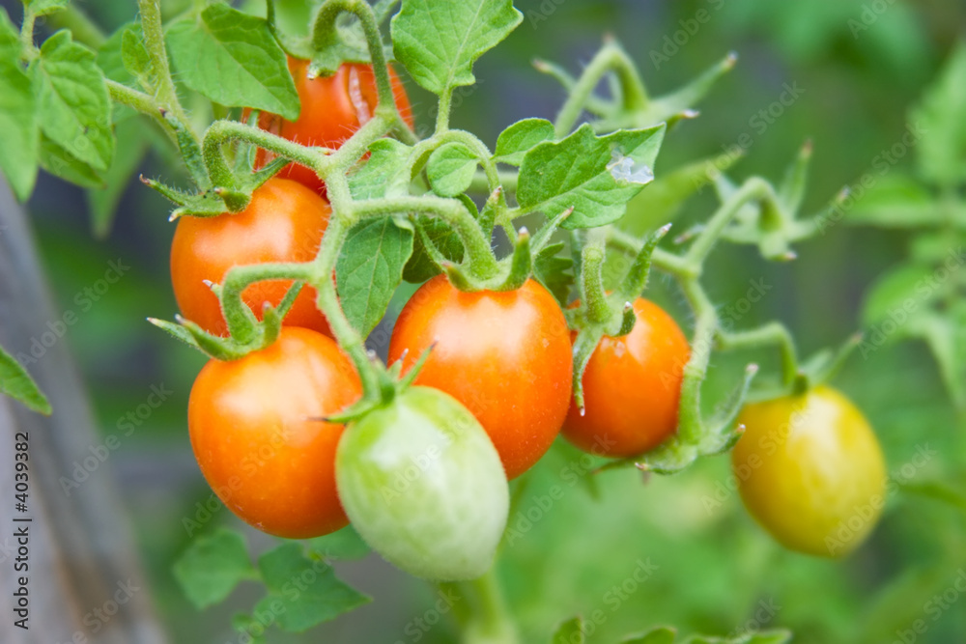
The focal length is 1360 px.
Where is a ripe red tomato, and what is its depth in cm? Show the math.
Location: (274, 432)
Edge pixels: (274, 534), (282, 329)
Apparent size = sqrt((282 - 274)**2 + (534 - 329)**2) = 205 px
Actual size ~ 3.8 cm
Distance from the camera = focal length * actual size / apparent size = 1360 * 3.8 / 205 = 25.2 cm
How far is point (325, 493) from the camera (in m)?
0.254
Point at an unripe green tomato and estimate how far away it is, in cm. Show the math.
Location: (424, 485)
Edge pixels: (382, 407), (474, 577)
Apparent size = sqrt((474 - 382)**2 + (577 - 407)**2) = 193 px
Actual size ~ 3.3 cm
Distance from the camera = focal length * actual size / apparent size = 1360 * 3.3 / 193 = 23.3 cm
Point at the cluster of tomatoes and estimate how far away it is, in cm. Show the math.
Location: (446, 402)
Edge pixels: (176, 295), (823, 527)
Apparent size = sqrt((823 - 176)**2 + (527 - 295)**2) = 687 px
Actual size ~ 12.8 cm
Distance from the camera = focal length * actual size / apparent size = 1360 * 12.8 / 687 = 25.3 cm
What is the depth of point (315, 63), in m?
0.283
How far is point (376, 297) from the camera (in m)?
0.255
